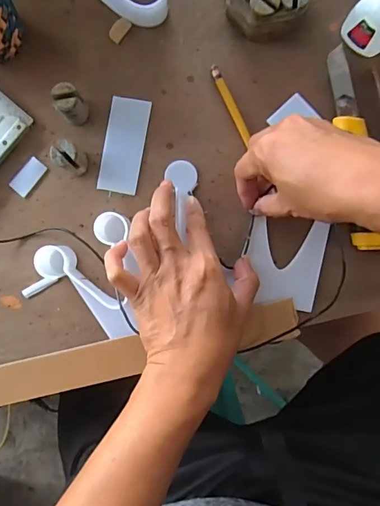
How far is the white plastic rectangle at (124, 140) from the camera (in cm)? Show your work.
Opposite edges: (132, 98), (115, 192)
Real span: about 9.5 cm
Span in the image = sqrt((132 - 115)^2 + (192 - 98)^2) = 96 px
Focal length: about 430 px
Depth = focal length * real span / span in the image = 430 * 9.5 / 96 = 42.6 cm
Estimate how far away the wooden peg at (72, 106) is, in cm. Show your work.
Opposite edges: (55, 84), (83, 124)
Real span: about 4.6 cm
Span in the image = sqrt((83 - 55)^2 + (124 - 84)^2) = 49 px
Depth = focal length * real span / span in the image = 430 * 4.6 / 49 = 40.4 cm
